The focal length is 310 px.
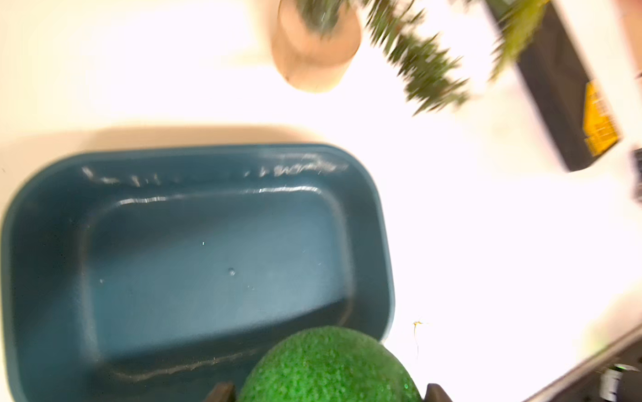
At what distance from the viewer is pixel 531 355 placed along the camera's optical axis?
1.089ft

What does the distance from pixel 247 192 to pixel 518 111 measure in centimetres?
35.3

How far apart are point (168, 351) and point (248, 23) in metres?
0.289

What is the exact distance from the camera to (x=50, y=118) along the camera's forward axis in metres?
0.255

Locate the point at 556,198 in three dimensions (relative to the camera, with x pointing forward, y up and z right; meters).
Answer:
(0.385, 0.002, 0.301)

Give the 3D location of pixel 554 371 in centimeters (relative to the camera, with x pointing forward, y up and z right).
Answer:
(33.6, -18.7, 27.3)

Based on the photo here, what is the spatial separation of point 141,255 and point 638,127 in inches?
26.36

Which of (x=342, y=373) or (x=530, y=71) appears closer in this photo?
(x=342, y=373)

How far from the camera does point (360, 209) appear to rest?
10.68 inches

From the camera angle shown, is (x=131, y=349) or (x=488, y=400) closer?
(x=131, y=349)

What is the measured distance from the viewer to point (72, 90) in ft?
0.863

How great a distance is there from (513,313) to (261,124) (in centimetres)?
33.7

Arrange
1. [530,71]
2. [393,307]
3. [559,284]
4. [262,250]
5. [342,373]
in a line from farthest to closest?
[530,71] → [559,284] → [262,250] → [393,307] → [342,373]

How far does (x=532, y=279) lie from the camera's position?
351mm

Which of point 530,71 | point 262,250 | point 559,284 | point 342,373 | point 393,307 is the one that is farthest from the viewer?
point 530,71

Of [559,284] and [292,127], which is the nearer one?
[292,127]

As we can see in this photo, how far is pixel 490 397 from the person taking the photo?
309 millimetres

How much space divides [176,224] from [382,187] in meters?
0.199

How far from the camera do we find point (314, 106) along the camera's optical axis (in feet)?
1.044

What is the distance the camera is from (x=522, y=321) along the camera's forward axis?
0.337 metres

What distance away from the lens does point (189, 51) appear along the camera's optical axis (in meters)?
0.295

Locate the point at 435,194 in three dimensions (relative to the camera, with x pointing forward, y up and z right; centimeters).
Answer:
(33.8, 0.5, 12.7)

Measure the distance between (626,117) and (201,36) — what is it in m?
0.583
